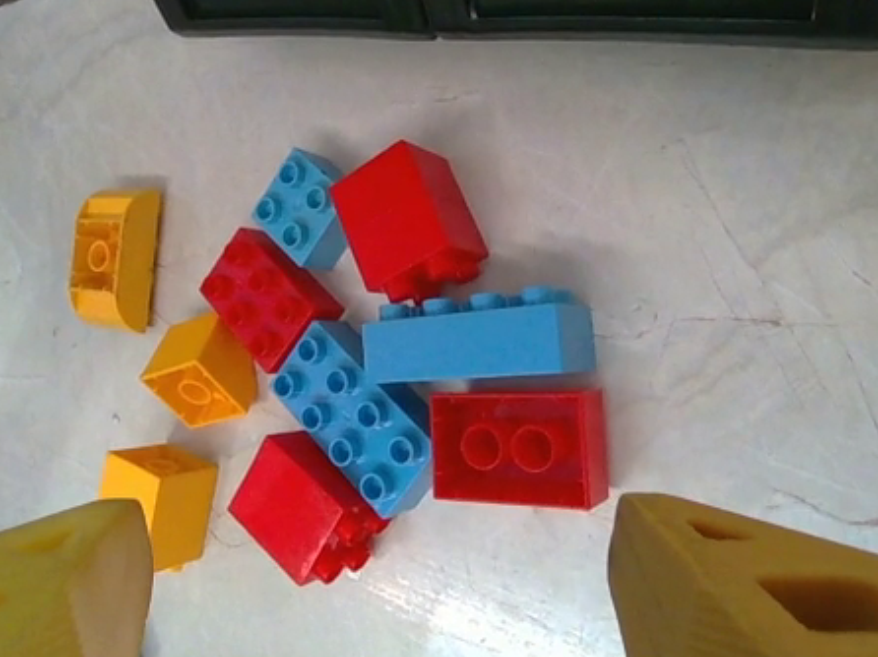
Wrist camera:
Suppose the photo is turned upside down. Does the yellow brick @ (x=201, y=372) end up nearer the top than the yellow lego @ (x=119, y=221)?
Yes.

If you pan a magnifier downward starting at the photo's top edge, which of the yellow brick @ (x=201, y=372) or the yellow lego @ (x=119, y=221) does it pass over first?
The yellow lego.

